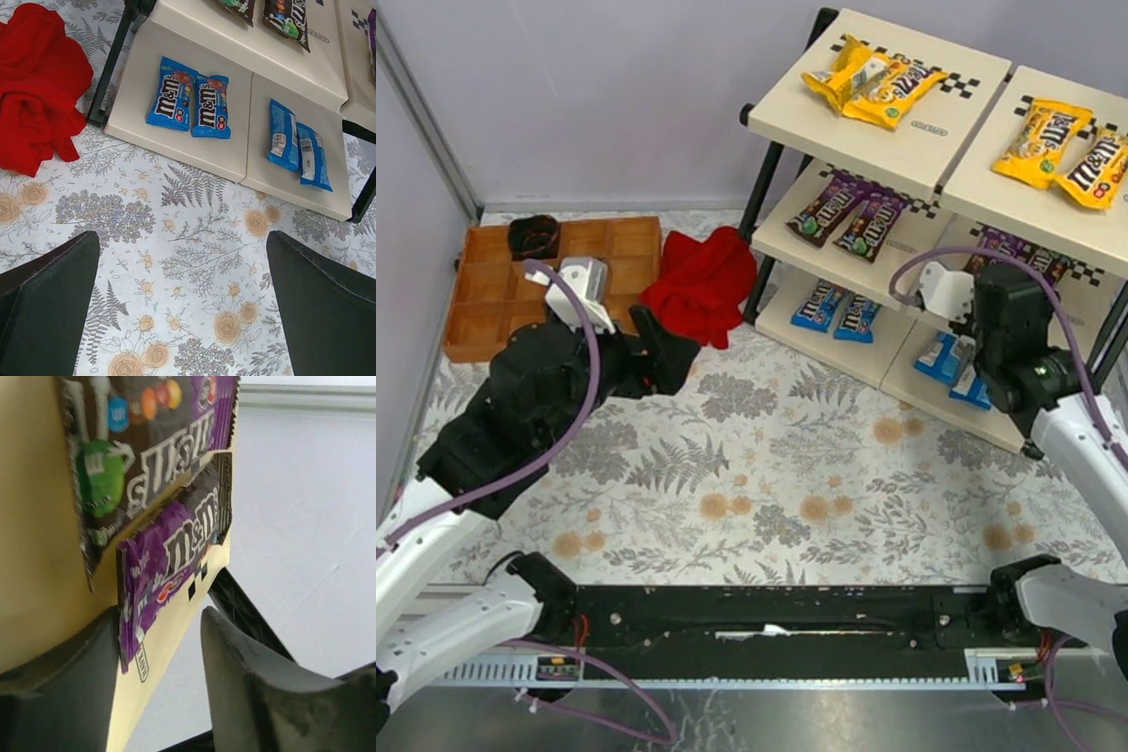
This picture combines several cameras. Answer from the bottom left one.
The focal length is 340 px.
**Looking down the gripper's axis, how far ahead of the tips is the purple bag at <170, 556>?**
around 1.7 centimetres

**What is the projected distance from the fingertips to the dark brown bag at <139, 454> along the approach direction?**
around 1.5 centimetres

